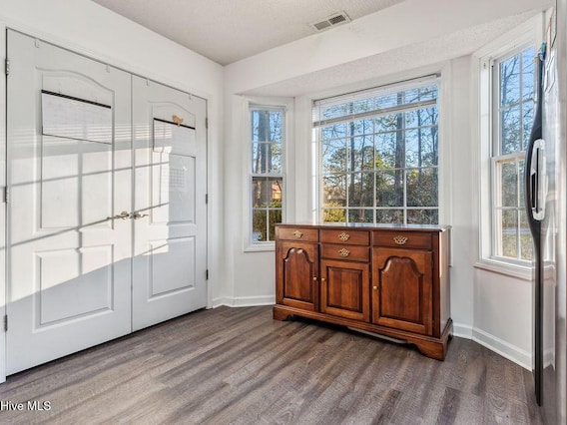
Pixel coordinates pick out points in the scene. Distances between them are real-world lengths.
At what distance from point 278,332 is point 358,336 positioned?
0.67m

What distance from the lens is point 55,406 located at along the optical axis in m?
1.65

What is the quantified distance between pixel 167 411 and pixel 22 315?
1.19 metres

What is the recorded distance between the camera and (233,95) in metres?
3.40

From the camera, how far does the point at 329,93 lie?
10.8 feet

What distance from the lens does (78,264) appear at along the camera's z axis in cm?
225

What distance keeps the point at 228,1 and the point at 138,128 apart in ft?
4.06

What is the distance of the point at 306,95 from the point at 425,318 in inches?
97.5

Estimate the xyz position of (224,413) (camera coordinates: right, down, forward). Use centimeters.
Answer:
(-31, 103, 159)

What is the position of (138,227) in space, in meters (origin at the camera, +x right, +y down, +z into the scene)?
(-1.24, 0.13, 2.65)

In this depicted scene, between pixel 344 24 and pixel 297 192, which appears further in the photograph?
pixel 297 192

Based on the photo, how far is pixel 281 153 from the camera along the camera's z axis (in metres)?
3.54

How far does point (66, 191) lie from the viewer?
2.19 metres

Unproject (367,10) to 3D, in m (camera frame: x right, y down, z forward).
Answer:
(0.66, -1.58, 2.46)

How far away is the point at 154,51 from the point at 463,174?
2851 mm

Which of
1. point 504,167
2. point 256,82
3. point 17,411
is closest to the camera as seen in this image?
point 17,411

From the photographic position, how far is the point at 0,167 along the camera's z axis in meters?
1.88

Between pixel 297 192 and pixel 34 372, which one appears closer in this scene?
pixel 34 372

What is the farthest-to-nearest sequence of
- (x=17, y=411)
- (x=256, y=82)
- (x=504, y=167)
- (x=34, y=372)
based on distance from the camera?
1. (x=256, y=82)
2. (x=504, y=167)
3. (x=34, y=372)
4. (x=17, y=411)

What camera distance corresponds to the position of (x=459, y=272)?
2592 millimetres

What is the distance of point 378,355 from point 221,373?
1.11 m

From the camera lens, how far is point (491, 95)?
2.45 m

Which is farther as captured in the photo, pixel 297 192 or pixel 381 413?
pixel 297 192
